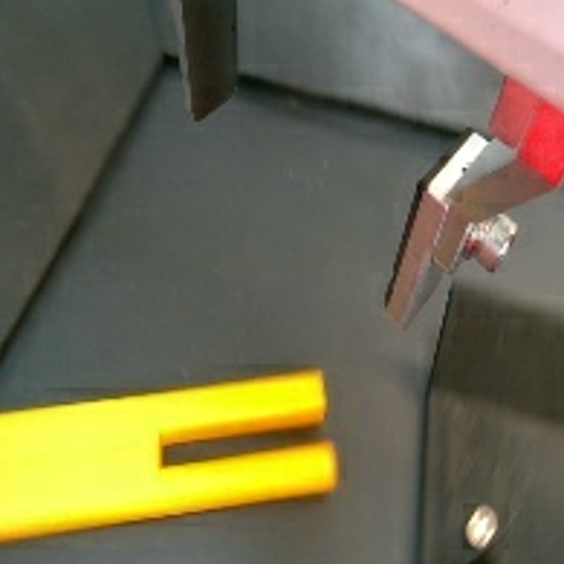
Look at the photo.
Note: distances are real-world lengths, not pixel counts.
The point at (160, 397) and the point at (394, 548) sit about 113 millimetres from each other.
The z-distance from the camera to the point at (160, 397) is 204 millimetres.
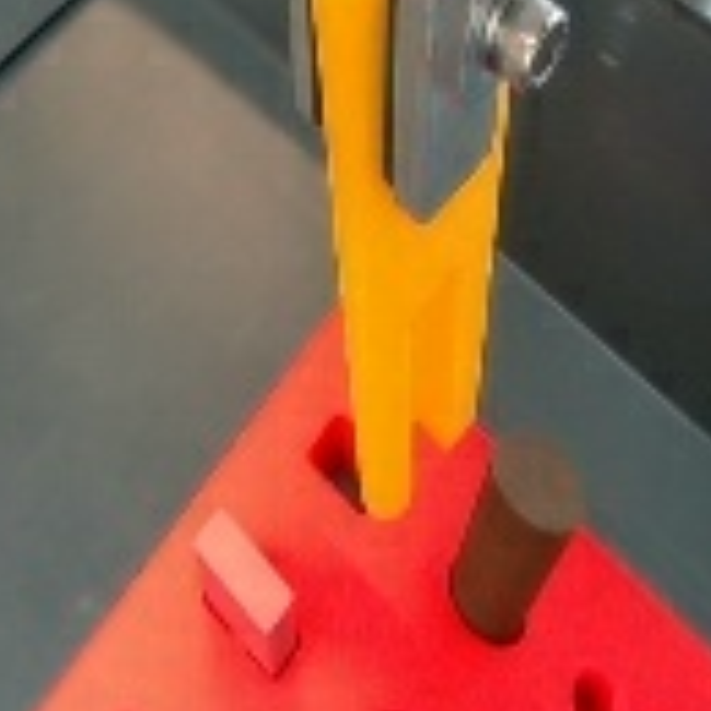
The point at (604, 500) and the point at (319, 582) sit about 164 millimetres from each other.
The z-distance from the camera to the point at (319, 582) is 379 millimetres.
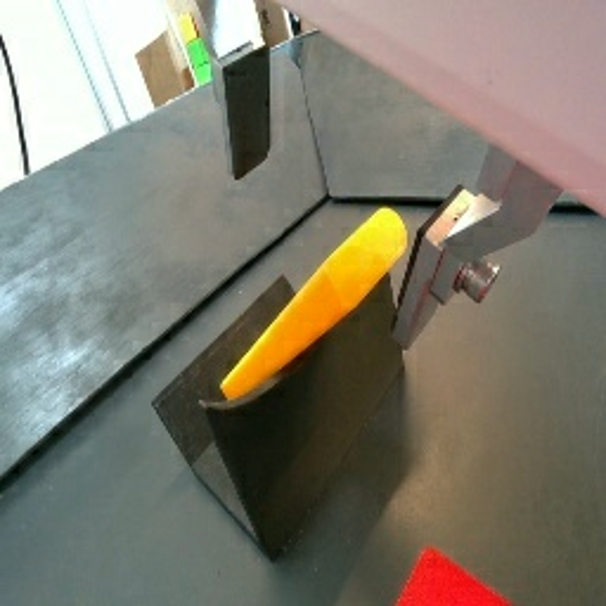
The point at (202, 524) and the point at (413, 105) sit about 373 millimetres from each other.
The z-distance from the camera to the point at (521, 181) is 82 millimetres.
